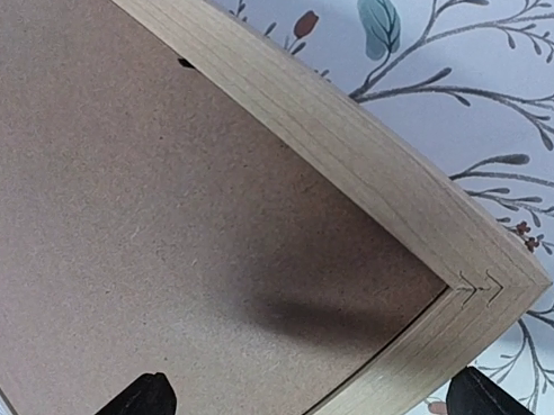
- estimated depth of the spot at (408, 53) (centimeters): 10.3
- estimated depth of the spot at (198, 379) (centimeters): 13.8
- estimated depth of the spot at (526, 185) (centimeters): 9.4
